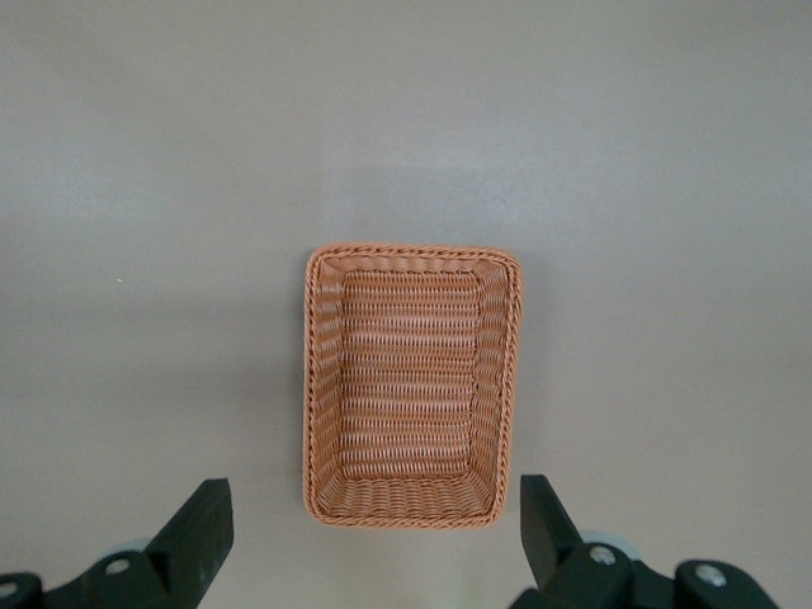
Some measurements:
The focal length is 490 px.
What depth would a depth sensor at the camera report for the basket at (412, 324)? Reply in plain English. The basket at (412, 324) sits about 24.3 inches away.
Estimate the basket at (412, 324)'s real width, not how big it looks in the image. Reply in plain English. That'd be about 9.5 inches.
